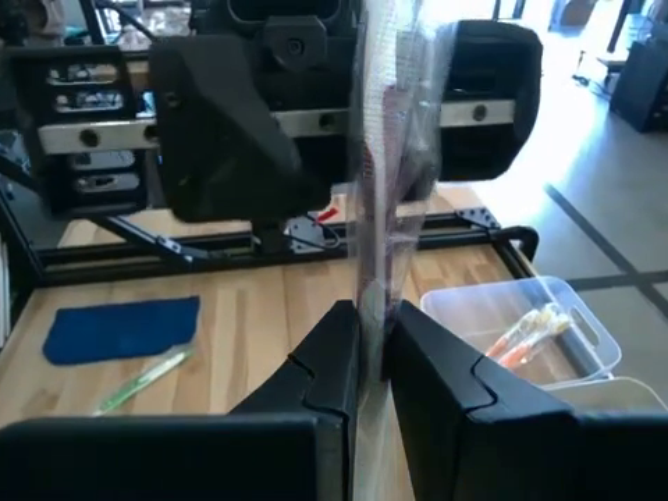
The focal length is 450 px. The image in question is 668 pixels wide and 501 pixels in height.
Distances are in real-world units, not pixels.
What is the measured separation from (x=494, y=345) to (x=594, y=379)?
0.111m

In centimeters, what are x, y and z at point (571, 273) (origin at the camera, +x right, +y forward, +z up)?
(103.5, 195.3, -10.0)

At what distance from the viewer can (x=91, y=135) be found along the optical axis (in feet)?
0.497

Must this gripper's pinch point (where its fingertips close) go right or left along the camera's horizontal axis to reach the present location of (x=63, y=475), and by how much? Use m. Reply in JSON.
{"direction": "left", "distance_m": 0.032}

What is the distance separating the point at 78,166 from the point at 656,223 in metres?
2.704

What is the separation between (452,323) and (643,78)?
333.5 cm

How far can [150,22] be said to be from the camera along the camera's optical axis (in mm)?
1698

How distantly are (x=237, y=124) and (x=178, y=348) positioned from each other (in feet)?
1.726

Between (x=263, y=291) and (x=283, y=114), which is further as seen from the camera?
(x=263, y=291)

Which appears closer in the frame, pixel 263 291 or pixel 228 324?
pixel 228 324

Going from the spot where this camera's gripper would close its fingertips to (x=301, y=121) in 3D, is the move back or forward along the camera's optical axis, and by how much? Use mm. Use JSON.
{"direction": "forward", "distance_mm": 52}

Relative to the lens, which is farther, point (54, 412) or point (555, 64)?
point (555, 64)

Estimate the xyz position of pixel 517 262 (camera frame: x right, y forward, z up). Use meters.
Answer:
(0.286, 0.702, -0.018)

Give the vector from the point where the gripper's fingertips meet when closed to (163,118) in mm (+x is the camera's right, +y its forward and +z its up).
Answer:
(-62, 25, 57)

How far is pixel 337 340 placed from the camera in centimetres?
8.1

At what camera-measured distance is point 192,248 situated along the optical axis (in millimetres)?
712

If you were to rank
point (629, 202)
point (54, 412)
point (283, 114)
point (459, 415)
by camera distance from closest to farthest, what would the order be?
point (459, 415) → point (283, 114) → point (54, 412) → point (629, 202)

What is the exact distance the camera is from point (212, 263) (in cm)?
70.2

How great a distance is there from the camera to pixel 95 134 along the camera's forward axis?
151 millimetres

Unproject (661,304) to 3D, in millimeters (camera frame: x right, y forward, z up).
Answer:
(1329, 1805, -217)

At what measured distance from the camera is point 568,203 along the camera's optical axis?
2.393 metres

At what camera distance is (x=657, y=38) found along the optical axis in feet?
9.691

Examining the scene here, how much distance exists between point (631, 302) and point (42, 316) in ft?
6.580

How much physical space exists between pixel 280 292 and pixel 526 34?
1.802ft

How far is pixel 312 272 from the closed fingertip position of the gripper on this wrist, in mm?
598

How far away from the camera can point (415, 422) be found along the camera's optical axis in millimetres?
82

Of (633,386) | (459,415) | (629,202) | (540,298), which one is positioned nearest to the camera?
(459,415)
